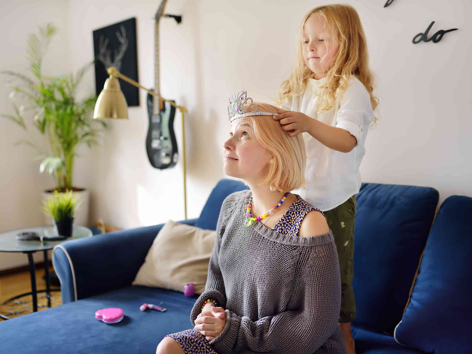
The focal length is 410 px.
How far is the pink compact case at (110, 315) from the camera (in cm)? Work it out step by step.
Edge pixels: (95, 316), (123, 316)
Physical size: about 11.3 cm
Size in the image = 123 - 95 = 28 px
Depth = focal length * physical size / size in the image = 410 * 11.3 / 28 = 165.5 cm
